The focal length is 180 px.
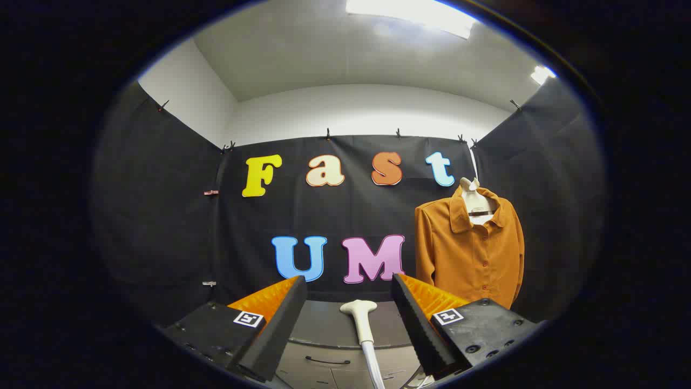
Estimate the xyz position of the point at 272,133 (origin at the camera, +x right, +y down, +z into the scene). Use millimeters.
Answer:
(-616, -633, 1233)

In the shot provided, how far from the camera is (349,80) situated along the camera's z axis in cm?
146.5

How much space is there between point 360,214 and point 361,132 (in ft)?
2.29

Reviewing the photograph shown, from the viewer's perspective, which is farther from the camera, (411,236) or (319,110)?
(319,110)

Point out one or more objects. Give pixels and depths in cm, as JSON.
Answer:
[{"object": "white garment steamer", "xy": [360, 319], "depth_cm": 37.6}, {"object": "orange shirt", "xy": [469, 251], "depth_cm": 42.5}, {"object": "grey desk", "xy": [324, 327], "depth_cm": 37.9}]

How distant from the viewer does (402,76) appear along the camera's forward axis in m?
1.39

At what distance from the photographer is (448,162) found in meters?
1.10

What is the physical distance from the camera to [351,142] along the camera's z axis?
1142 mm

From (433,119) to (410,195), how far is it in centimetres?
93.1

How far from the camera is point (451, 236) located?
44.8 centimetres

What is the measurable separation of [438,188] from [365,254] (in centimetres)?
65.3

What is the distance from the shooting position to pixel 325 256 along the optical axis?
3.090 ft

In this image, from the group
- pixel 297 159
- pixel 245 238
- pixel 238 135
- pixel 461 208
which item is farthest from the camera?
pixel 238 135

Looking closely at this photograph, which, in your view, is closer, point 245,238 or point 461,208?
point 461,208

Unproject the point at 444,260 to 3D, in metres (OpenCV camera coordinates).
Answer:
(0.271, 0.194, 0.428)

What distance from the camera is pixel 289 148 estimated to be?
1.11m

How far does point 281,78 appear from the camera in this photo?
1302mm

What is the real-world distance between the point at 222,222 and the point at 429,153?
1.52 m
